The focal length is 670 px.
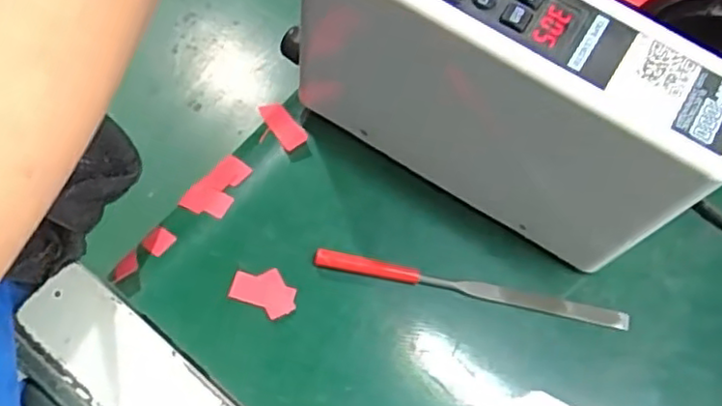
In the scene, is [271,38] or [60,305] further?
[271,38]

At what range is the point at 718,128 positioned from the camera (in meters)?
0.276

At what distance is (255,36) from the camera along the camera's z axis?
4.592 feet

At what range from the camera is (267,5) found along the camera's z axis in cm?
144.5

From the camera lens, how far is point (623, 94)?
10.87 inches

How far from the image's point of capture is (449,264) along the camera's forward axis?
15.66 inches

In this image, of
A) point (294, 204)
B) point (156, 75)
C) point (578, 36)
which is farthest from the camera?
point (156, 75)

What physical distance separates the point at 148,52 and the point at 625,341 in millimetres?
1154

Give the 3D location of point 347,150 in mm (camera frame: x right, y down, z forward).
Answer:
(-9, -33, 420)

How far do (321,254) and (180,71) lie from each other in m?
1.039

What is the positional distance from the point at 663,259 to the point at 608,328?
0.058 metres

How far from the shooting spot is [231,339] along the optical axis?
38.0 cm

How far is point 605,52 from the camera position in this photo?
284 mm

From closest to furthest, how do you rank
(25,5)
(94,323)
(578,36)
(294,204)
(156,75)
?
(25,5), (578,36), (94,323), (294,204), (156,75)

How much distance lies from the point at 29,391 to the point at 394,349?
20.5 cm

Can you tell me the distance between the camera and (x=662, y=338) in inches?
15.51

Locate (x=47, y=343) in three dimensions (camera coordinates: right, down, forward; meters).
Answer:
(-0.171, 0.077, 0.368)

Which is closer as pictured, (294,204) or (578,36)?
(578,36)

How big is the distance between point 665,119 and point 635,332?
16.3cm

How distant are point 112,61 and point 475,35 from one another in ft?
0.552

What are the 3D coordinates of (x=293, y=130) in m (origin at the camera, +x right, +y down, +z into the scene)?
(-0.046, -0.049, 0.459)

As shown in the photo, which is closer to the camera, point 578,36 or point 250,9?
point 578,36

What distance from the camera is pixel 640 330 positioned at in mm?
395
